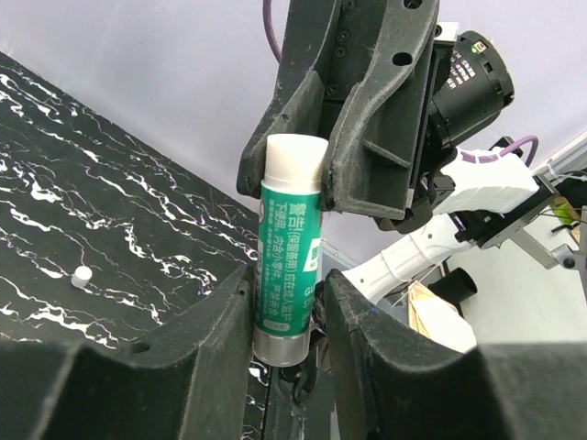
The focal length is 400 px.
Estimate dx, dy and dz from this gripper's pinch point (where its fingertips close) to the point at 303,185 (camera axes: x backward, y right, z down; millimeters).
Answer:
(41, 5, -28)

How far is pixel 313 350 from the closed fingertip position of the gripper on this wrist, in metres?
0.592

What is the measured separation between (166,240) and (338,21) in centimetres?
54.0

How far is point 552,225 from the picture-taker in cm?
281.2

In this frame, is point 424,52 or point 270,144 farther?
point 424,52

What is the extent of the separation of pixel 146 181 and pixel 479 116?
59.3 cm

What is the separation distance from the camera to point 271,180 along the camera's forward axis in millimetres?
109

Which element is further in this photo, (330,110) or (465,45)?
(465,45)

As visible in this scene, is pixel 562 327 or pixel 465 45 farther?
pixel 562 327

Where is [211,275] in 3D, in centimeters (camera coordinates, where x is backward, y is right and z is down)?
(-66.5, -13.7, 9.3)

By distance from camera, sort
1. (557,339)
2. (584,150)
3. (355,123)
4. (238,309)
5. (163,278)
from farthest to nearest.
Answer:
(557,339), (584,150), (163,278), (355,123), (238,309)

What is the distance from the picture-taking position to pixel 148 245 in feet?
2.043

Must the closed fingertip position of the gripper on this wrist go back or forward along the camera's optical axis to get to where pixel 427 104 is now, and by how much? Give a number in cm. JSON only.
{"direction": "forward", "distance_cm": 3.5}

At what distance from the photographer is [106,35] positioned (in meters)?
0.687

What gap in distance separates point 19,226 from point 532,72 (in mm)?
822

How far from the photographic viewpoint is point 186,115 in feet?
2.526

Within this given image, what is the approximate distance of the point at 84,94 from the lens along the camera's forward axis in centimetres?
74.0

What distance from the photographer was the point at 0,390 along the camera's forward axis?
0.101ft

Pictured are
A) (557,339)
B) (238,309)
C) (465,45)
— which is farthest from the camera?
(557,339)

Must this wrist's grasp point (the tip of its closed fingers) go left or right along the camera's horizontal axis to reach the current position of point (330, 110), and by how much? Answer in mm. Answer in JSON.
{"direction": "right", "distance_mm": 19}

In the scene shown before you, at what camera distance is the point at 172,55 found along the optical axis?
2.298ft

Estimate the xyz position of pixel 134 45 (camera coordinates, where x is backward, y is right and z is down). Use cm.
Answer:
(-69.5, -27.9, -30.7)

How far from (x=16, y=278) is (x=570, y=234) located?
10.118 feet

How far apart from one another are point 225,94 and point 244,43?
3.95 inches

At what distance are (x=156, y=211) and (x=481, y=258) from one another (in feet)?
9.882

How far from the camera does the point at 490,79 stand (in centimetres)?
24.2

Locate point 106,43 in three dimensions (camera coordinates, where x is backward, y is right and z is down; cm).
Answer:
(-69.6, -32.9, -31.1)
